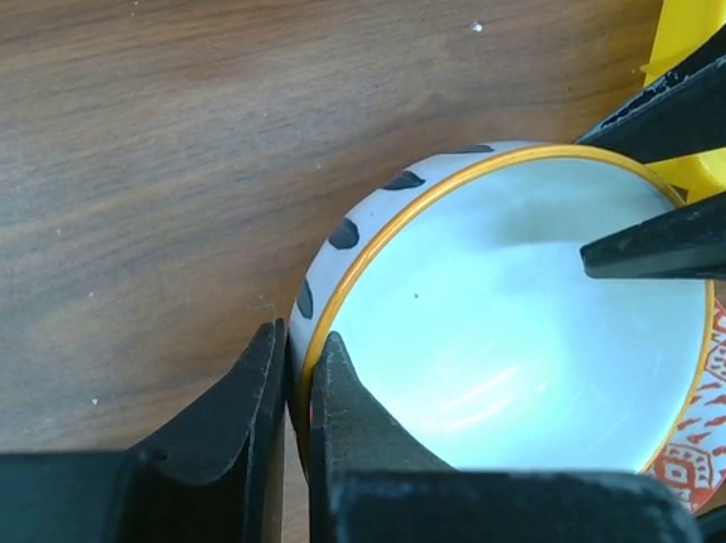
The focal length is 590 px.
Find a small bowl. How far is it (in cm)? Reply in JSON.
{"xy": [514, 361], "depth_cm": 16.8}
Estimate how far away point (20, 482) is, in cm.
3.3
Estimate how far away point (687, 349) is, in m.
0.151
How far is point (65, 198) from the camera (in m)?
0.251
